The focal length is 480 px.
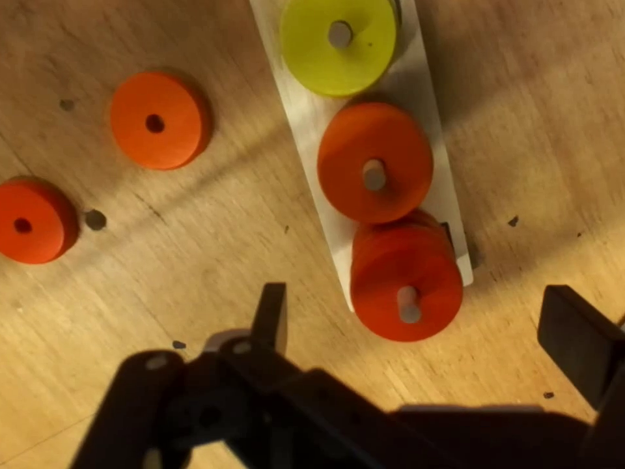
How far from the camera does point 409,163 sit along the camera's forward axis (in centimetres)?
14.5

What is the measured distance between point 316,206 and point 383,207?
50 millimetres

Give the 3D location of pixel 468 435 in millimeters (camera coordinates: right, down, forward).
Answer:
(29, 37, 87)

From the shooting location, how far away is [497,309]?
21.2 cm

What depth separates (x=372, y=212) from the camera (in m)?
0.152

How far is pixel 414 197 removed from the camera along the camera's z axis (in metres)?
0.148

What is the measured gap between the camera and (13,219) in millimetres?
202

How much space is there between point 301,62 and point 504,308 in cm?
14.0

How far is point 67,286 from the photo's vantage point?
22.3 cm

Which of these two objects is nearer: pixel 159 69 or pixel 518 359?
pixel 159 69

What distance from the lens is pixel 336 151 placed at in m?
0.148

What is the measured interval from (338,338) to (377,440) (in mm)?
148

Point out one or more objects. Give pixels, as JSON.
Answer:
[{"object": "yellow ring", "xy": [314, 65]}]

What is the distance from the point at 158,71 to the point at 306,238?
86mm

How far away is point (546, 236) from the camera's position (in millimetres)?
197

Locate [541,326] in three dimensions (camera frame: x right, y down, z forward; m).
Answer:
(0.077, 0.031, 0.158)

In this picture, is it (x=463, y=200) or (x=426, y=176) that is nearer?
(x=426, y=176)

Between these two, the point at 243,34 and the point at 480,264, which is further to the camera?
the point at 480,264
